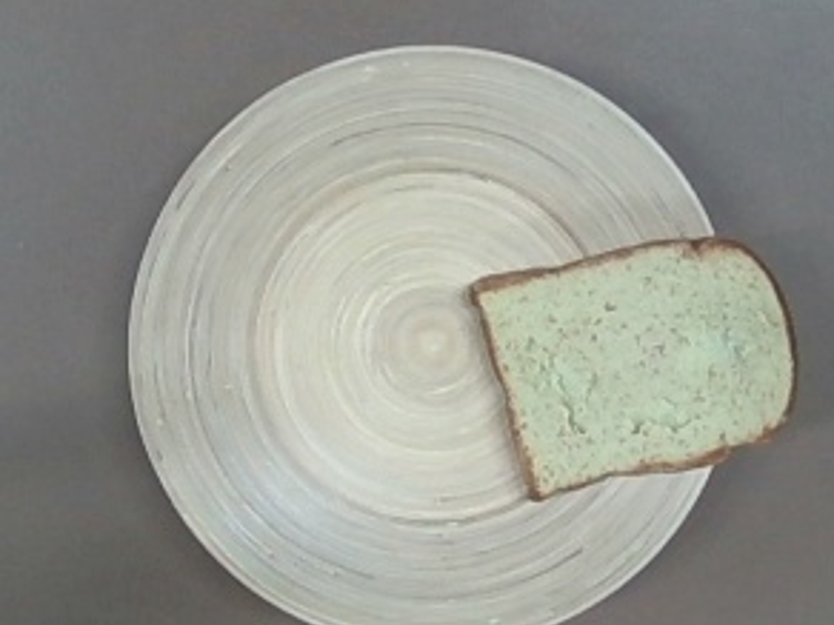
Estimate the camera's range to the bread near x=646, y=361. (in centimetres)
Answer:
Approximately 53.0 centimetres.
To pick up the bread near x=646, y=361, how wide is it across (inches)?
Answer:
Best guess: 5.4 inches.
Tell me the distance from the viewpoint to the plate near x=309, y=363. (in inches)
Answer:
22.7 inches.
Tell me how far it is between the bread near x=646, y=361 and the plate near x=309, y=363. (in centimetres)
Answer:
About 17.2 centimetres.
